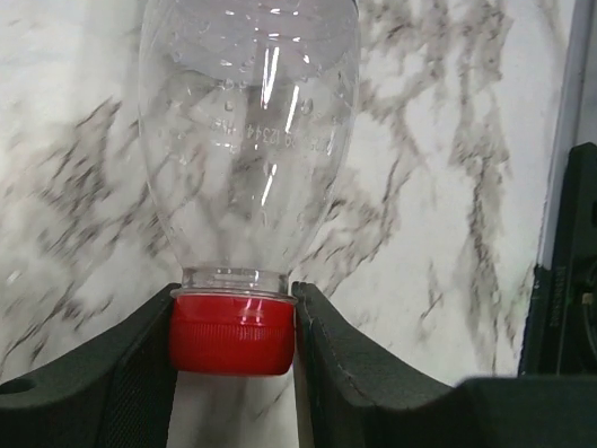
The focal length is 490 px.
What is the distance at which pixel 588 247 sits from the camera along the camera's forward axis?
26.7 centimetres

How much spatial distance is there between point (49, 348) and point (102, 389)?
2.76 inches

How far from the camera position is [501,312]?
23.3 cm

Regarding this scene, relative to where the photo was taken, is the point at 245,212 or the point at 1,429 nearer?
the point at 1,429

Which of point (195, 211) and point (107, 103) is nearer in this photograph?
point (195, 211)

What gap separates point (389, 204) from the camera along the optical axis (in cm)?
20.9

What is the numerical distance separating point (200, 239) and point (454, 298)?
0.14 meters

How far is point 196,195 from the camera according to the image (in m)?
0.12

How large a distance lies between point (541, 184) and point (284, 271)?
0.20 m

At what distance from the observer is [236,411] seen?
6.05 inches

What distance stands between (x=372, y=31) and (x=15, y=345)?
0.631 feet

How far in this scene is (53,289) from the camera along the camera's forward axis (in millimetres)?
132

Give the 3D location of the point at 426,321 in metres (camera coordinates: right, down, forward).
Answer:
(0.052, 0.040, 0.206)

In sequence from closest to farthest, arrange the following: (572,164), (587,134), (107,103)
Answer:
(107,103) → (572,164) → (587,134)

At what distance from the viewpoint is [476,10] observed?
0.28 m

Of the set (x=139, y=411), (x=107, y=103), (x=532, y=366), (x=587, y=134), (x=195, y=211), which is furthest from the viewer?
(x=587, y=134)

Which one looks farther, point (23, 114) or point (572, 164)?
point (572, 164)

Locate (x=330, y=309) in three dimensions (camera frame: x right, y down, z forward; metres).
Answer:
(0.007, 0.021, 0.120)

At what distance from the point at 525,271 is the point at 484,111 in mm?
83

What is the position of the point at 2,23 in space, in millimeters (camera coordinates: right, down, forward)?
(-89, -60, 140)

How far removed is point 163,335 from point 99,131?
2.89 inches

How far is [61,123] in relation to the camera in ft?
0.47

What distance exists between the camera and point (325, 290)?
18.2 centimetres
